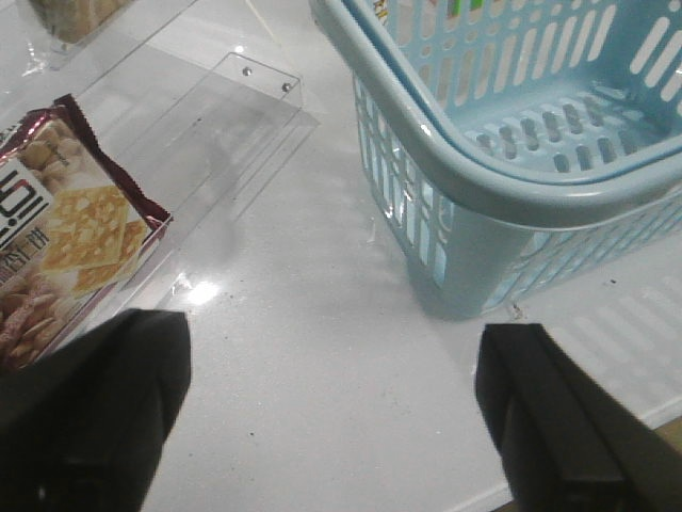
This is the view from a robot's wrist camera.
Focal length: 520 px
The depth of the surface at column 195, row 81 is 51.7 cm.
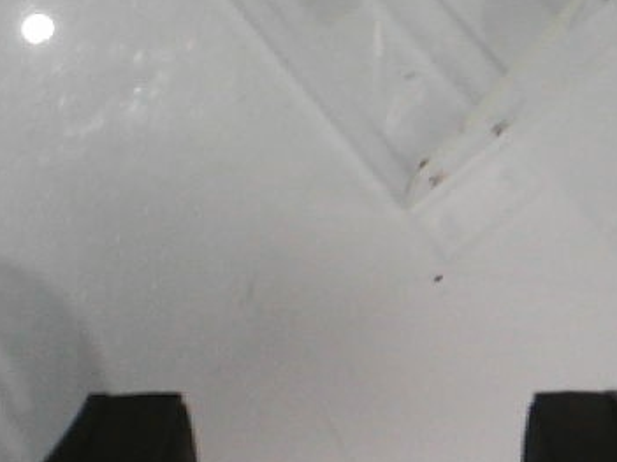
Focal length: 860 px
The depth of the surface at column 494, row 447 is 30.8 cm.
